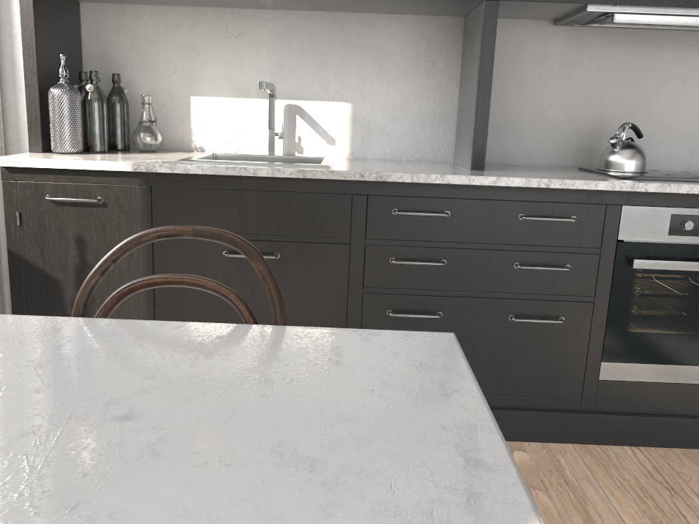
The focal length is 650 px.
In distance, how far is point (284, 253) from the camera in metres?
2.21

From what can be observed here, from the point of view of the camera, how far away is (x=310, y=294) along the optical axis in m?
2.24

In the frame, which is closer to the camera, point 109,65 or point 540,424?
point 540,424

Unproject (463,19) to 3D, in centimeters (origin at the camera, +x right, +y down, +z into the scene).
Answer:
(46, -98, 262)

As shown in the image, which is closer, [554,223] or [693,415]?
[554,223]

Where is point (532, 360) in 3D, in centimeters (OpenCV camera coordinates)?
(65, 35, 229)

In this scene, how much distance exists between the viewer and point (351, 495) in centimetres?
61

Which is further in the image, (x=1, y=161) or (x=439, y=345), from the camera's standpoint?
(x=1, y=161)

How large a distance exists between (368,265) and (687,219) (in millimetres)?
1079

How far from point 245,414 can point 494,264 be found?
1.59m

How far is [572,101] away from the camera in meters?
2.69

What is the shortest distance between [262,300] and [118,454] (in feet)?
5.22

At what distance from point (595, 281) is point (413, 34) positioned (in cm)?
122

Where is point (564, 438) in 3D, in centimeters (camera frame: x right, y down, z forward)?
(78, 64, 235)

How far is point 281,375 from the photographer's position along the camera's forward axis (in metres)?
0.88

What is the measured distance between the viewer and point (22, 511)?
1.84ft

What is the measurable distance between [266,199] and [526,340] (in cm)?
103

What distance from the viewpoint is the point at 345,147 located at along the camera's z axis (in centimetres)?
273

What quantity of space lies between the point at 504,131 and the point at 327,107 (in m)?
0.75

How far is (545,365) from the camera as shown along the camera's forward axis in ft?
7.54

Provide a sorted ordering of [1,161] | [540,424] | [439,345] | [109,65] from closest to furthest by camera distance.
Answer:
[439,345] < [1,161] < [540,424] < [109,65]

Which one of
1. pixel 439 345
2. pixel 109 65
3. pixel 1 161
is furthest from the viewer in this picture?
pixel 109 65

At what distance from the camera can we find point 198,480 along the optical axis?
620mm
